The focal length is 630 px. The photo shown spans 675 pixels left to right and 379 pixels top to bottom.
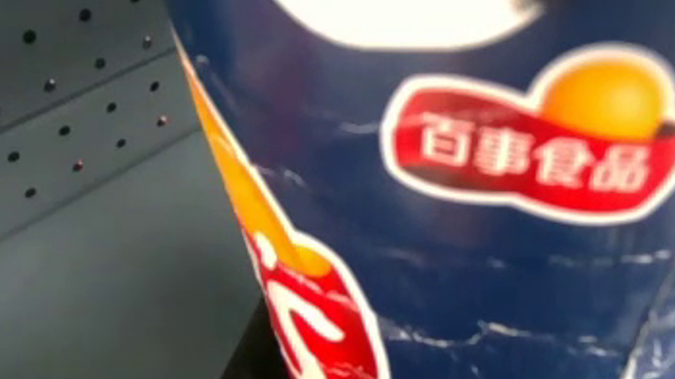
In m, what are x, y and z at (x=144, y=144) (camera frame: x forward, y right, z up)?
(0.347, -0.101, 0.024)

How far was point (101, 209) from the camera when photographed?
330mm

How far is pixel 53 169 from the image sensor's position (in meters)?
0.312

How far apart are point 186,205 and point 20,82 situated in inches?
3.77

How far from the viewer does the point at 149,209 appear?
0.333 metres

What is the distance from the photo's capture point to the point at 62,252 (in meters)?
0.311

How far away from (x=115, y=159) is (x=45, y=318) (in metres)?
0.089

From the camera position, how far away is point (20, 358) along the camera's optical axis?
0.898 feet

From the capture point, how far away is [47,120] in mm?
296

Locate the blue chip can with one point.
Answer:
(586,260)

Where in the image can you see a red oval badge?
[544,140]

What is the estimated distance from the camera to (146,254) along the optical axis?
1.032ft

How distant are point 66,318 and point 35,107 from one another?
93 millimetres

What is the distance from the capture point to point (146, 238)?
321 millimetres

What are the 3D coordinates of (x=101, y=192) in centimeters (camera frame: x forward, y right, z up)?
(33.7, -12.0, -0.2)
